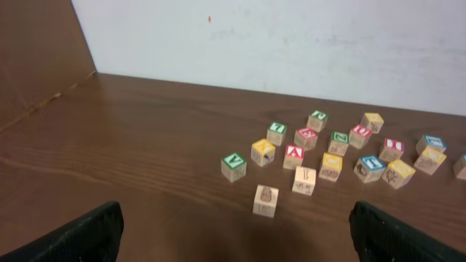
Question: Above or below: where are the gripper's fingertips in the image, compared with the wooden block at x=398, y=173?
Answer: The gripper's fingertips appear below the wooden block at x=398, y=173 in the image.

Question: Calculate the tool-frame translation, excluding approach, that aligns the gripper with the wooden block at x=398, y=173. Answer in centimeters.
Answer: In the end effector's frame, pointing the fingers straight at the wooden block at x=398, y=173 calls for a shift of 25.6 centimeters to the right and 14.8 centimeters down.

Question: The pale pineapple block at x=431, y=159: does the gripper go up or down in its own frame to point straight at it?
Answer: For pointing at the pale pineapple block at x=431, y=159, the required vertical shift in the end effector's frame is down.

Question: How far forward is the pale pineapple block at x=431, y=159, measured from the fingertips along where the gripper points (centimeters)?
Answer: The pale pineapple block at x=431, y=159: 26.0 centimeters.

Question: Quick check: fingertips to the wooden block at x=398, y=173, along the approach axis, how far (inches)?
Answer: Around 9.0 inches to go.

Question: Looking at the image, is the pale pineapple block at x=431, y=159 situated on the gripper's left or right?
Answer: Looks like right.

